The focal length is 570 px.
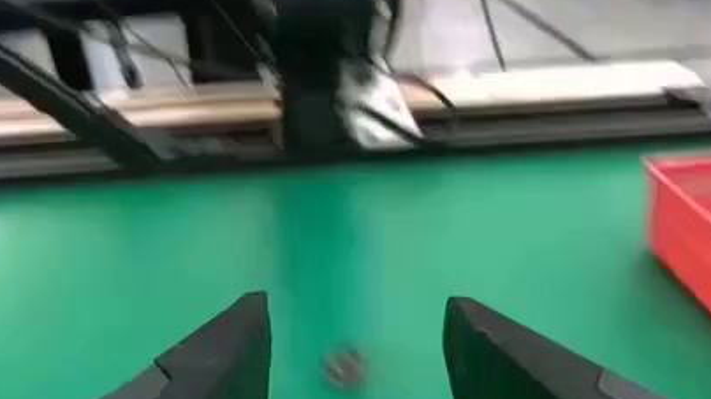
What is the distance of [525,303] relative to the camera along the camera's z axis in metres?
0.34

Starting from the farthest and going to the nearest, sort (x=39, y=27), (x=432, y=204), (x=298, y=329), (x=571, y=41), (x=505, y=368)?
(x=571, y=41), (x=39, y=27), (x=432, y=204), (x=298, y=329), (x=505, y=368)

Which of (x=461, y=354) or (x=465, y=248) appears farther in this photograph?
(x=465, y=248)

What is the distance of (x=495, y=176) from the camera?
1.469ft

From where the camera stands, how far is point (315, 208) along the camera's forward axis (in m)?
0.41

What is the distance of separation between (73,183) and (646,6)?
3.96 meters

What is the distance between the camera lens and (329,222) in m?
0.39

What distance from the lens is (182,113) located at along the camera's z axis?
1.613ft

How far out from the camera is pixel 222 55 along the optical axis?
0.81 metres

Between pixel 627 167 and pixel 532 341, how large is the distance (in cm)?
42.4

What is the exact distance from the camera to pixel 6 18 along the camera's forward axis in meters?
0.65

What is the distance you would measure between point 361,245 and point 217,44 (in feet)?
1.74

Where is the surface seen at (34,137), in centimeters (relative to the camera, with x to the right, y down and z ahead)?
(-26.1, -5.0, 44.1)

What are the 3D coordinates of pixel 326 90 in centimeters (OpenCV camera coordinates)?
(-2.3, -8.1, 42.7)

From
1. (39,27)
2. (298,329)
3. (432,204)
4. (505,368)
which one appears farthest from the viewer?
(39,27)

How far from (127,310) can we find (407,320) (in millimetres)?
162

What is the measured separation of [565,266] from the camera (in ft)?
1.20

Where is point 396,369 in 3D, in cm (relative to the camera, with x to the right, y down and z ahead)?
(2.1, 8.8, 29.2)

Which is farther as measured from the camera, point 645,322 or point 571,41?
point 571,41

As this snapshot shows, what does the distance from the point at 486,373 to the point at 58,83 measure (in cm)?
40.0

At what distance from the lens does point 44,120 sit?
1.539 ft

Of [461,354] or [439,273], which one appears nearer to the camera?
[461,354]

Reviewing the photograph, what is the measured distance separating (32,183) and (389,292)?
288 millimetres
